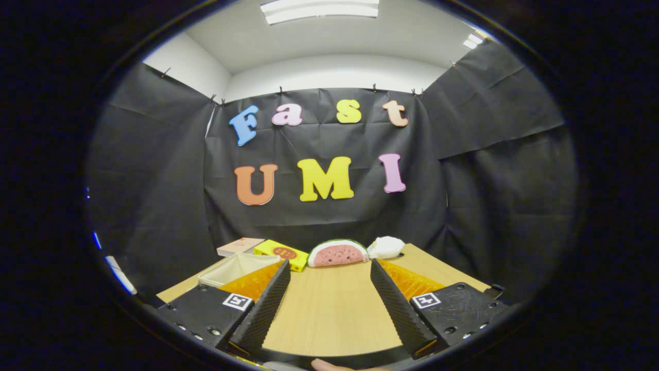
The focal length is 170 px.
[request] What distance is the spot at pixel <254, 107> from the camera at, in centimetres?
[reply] I'd say 114.9 cm.
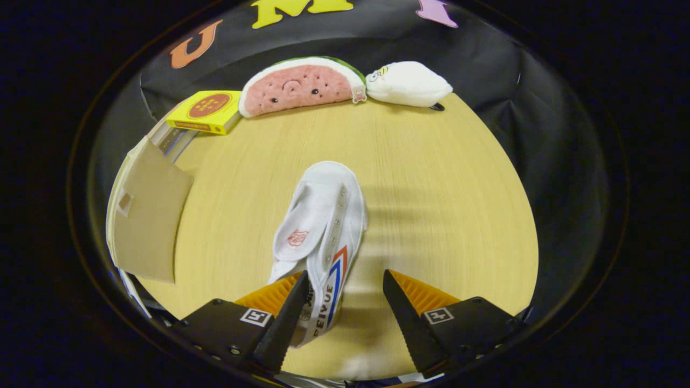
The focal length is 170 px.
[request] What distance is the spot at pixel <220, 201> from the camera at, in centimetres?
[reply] I'd say 23.1 cm.
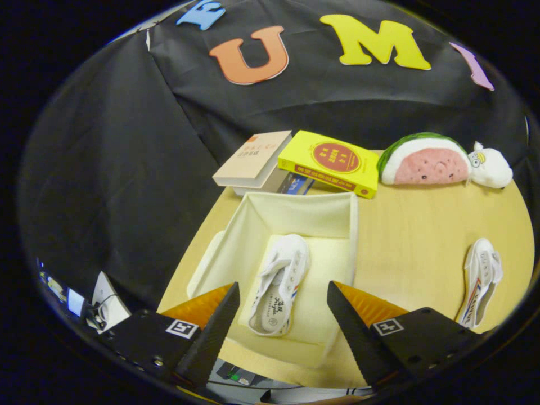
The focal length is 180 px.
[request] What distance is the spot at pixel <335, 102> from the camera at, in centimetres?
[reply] I'd say 55.8 cm.
